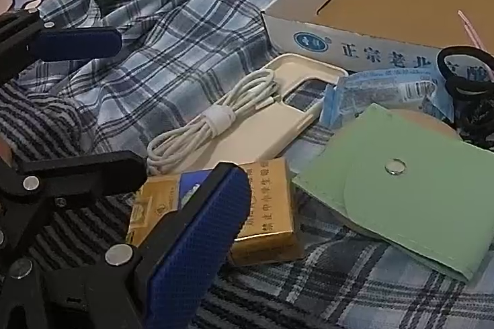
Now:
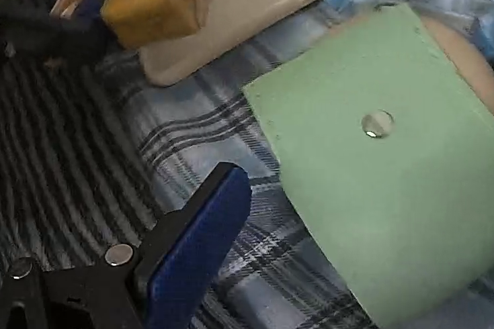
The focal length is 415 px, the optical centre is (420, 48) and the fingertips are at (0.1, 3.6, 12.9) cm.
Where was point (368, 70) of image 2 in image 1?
[374, 143]
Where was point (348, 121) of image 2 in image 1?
[376, 173]
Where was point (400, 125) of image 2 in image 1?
[410, 164]
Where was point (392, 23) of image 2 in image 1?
[373, 116]
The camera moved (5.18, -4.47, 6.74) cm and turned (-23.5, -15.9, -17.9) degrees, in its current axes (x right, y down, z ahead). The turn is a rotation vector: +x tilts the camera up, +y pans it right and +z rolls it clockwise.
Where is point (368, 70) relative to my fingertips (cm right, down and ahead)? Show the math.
Same point in image 1: (374, 143)
Lens distortion: small
With the camera's turn undone = (374, 143) rotated by (23.5, 15.9, 17.9) degrees = (490, -28)
Shift in x = 490 - 368 = 122 px
Pixels from centre = 490 - 420 = 70 px
Depth = (focal length * move right - pixels from centre * move ahead) / shift = (415 * 5.18 - 70 * 6.74) / 122 = (2149.7 - 471.8) / 122 = 1677.9 / 122 = 13.8 cm
Right of the camera = (x - centre x) * depth / focal length = (368 - 420) * 13.8 / 415 = -1.7 cm
Down from the camera = (y - centre y) * depth / focal length = (70 - 48) * 13.8 / 415 = 0.7 cm
From the fingertips = (right, down, depth) - fingertips = (-1.7, 0.7, 13.8) - (0.1, 3.6, 12.9) = (-1.8, -2.9, 0.9) cm
Would the fingertips close on that exact spot? no
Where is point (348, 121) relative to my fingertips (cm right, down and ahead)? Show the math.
Same point in image 1: (376, 173)
Lens distortion: small
With the camera's turn undone = (376, 173) rotated by (23.5, 15.9, 17.9) degrees = (482, 0)
Shift in x = 482 - 348 = 134 px
Pixels from centre = 482 - 420 = 62 px
Depth = (focal length * move right - pixels from centre * move ahead) / shift = (415 * 5.18 - 62 * 6.74) / 134 = (2149.7 - 417.88) / 134 = 1731.82 / 134 = 12.9 cm
Right of the camera = (x - centre x) * depth / focal length = (348 - 420) * 12.9 / 415 = -2.2 cm
Down from the camera = (y - centre y) * depth / focal length = (121 - 48) * 12.9 / 415 = 2.3 cm
From the fingertips = (right, down, depth) - fingertips = (-2.2, 2.3, 12.9) - (0.1, 3.6, 12.9) = (-2.3, -1.3, 0.0) cm
Would the fingertips close on that exact spot? maybe
